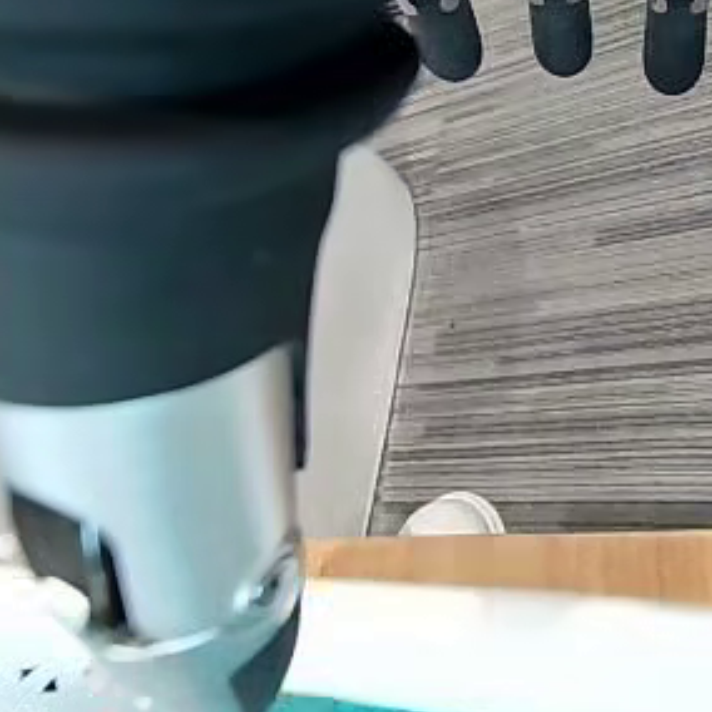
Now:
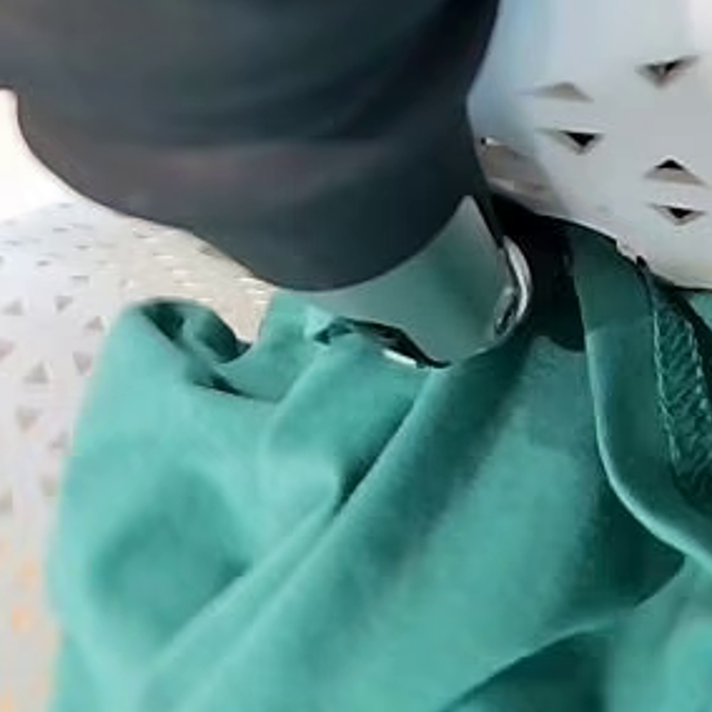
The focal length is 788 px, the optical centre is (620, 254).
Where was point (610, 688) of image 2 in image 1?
out of view
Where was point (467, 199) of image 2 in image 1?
on the gripper
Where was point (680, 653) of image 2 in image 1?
out of view
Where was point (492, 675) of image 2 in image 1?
out of view
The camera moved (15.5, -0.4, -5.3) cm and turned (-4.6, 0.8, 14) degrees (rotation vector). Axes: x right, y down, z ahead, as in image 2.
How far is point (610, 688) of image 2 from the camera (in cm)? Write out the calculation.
Same point in image 1: out of view, so can't triangulate
Depth by eye ≈ 11.4 cm
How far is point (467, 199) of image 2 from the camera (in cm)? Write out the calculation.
Same point in image 1: it moves with the camera, so can't triangulate
Depth by eye ≈ 8.1 cm
